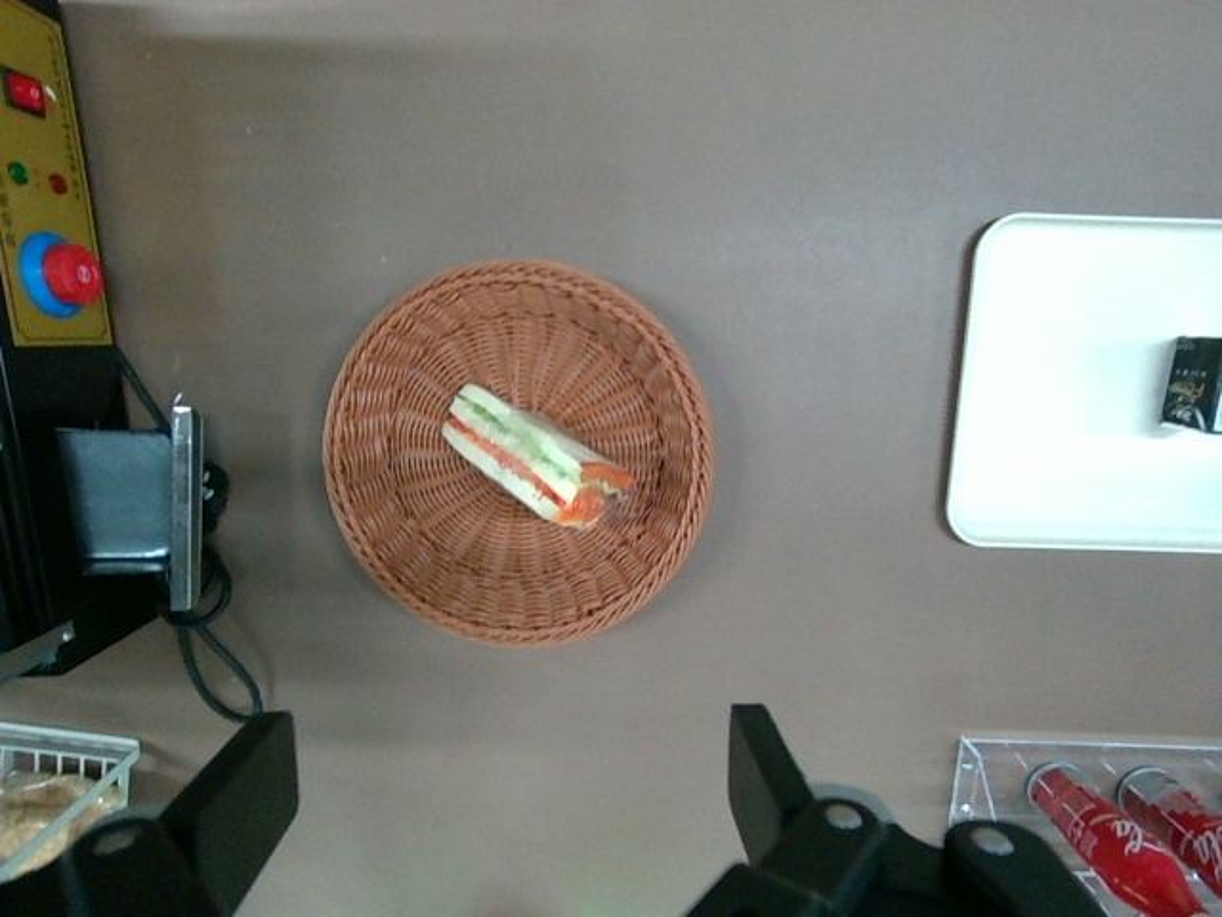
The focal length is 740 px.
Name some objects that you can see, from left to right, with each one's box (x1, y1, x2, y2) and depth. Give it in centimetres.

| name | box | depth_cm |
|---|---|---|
| white plastic basket | [0, 722, 139, 881] | 64.6 |
| yellow black control box | [0, 0, 113, 348] | 51.4 |
| round wicker basket | [325, 262, 714, 644] | 61.3 |
| wrapped sandwich | [443, 384, 634, 527] | 49.4 |
| white tray | [947, 214, 1222, 552] | 58.8 |
| red soda bottle | [1027, 762, 1207, 917] | 53.8 |
| red soda bottle | [1117, 768, 1222, 896] | 64.4 |

